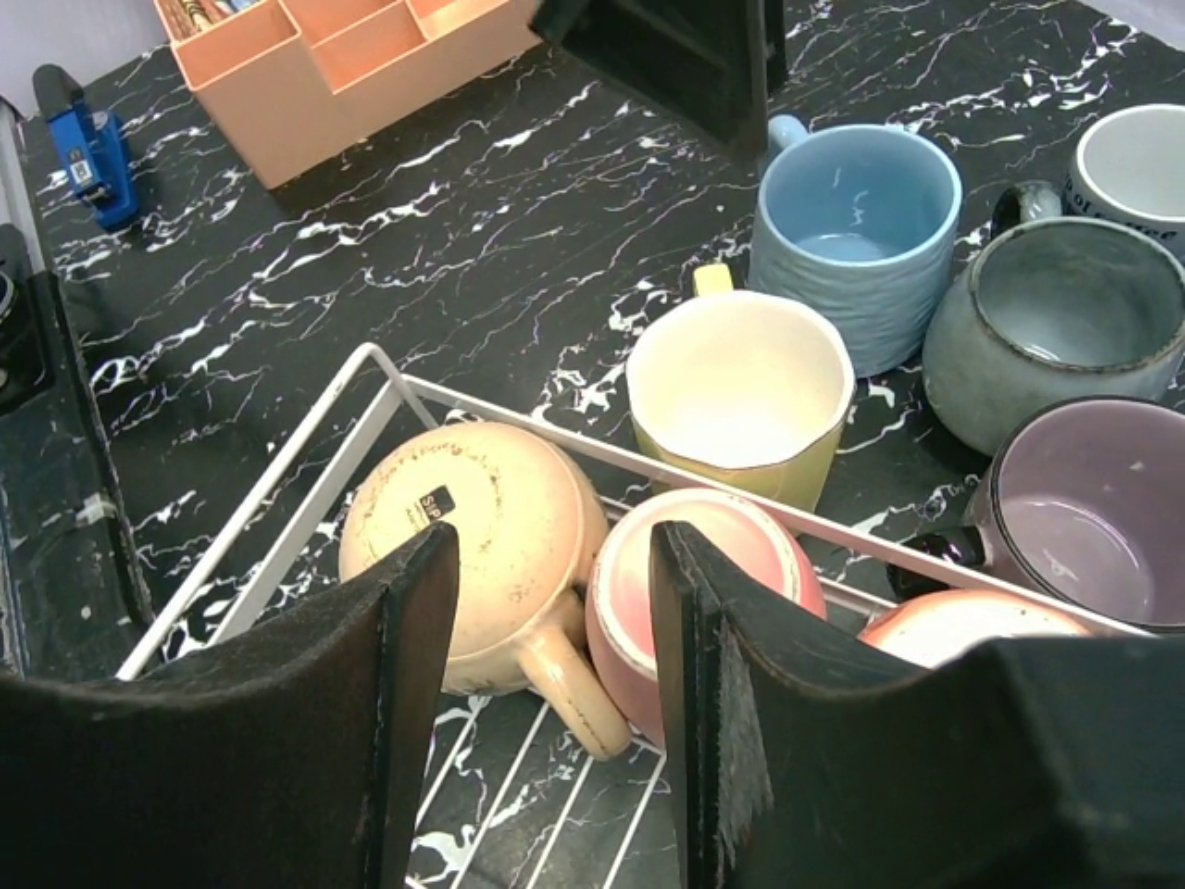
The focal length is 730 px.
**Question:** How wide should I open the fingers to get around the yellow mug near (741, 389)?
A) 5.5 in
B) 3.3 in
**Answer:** B

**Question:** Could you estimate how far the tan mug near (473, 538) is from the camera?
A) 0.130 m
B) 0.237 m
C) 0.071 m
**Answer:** B

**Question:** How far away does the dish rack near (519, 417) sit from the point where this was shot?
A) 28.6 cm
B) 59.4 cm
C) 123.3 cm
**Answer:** A

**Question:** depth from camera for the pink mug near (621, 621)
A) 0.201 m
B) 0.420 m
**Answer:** A

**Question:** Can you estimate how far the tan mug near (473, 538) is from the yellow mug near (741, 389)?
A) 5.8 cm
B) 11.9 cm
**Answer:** B

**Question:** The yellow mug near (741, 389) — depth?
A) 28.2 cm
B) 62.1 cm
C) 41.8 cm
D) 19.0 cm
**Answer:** A

